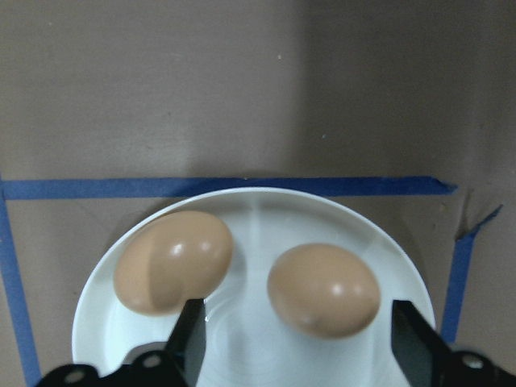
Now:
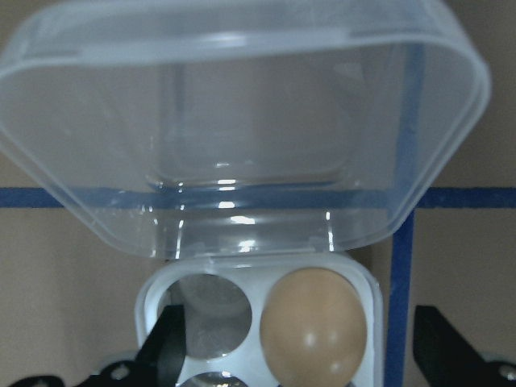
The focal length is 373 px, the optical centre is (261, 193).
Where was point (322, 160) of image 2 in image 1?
out of view
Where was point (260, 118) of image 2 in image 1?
out of view
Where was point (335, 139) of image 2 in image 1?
out of view
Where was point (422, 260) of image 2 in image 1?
out of view
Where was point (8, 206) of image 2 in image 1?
out of view
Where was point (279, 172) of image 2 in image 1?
out of view
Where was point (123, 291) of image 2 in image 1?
out of view
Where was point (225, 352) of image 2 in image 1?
out of view
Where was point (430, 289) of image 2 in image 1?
out of view
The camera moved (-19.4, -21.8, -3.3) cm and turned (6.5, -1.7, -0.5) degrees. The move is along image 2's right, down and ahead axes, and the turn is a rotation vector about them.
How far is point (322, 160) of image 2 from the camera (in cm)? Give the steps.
Match in image 1: out of view, so can't triangulate
Depth by eye: about 17.6 cm
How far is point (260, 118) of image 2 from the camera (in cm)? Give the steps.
Match in image 1: out of view, so can't triangulate
Depth by eye: about 17.2 cm
